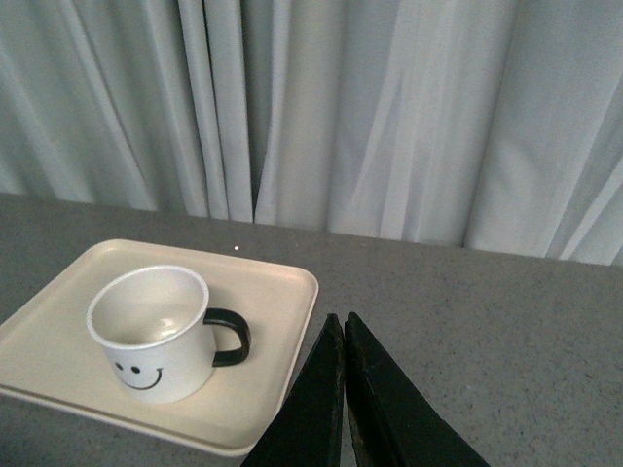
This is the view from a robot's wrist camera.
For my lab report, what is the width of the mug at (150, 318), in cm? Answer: around 8.7 cm
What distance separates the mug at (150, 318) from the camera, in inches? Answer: around 14.8 in
